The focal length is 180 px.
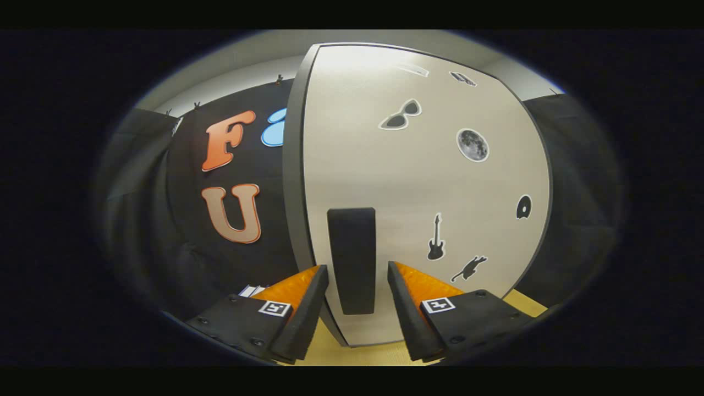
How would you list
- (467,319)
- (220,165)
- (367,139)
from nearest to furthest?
(467,319) → (367,139) → (220,165)

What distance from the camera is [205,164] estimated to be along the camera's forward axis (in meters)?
0.701

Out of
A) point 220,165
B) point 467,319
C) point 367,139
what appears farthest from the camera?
point 220,165

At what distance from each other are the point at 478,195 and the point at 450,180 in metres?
0.044

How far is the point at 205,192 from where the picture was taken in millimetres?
706

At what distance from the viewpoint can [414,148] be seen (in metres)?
0.147

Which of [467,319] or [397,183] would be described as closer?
[467,319]

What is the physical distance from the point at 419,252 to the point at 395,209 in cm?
5.9

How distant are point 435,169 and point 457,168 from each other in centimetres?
2.7

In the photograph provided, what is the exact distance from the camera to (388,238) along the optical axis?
0.518 feet

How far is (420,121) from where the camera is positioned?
0.470 feet

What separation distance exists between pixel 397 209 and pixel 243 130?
0.944 metres

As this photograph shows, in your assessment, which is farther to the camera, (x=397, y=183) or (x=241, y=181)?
(x=241, y=181)

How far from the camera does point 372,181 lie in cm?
14.7

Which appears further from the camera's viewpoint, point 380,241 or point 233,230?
point 233,230

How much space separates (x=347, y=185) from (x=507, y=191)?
0.634 ft

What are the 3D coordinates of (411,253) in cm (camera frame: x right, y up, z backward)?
(5.2, -5.3, -16.3)

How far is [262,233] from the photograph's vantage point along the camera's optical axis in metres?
0.730

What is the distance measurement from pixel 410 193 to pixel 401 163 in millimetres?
31

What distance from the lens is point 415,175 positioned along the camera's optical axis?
15.0 centimetres

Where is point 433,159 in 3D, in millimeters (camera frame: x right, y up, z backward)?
(69, 48, -150)

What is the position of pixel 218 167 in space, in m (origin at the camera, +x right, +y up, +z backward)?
(-0.718, 0.224, -0.708)

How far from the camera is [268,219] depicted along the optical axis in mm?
731
